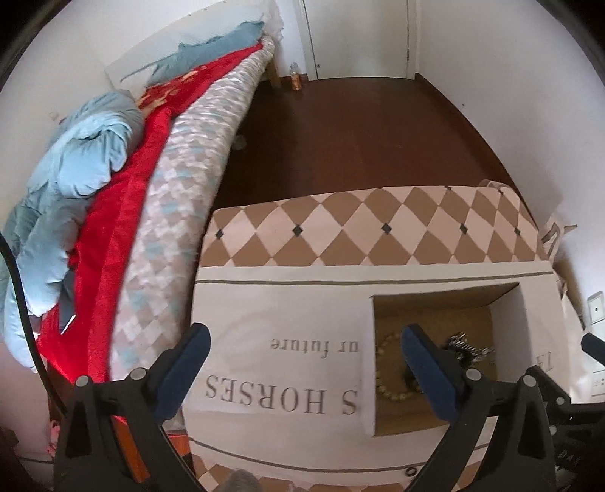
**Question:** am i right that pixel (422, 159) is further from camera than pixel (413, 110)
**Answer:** No

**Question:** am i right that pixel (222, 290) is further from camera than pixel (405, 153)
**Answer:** No

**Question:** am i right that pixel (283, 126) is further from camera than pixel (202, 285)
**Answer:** Yes

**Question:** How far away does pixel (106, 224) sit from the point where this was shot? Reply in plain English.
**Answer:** Approximately 335 mm.

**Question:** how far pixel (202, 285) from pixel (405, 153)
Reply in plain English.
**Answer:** Somewhere around 1093 mm.

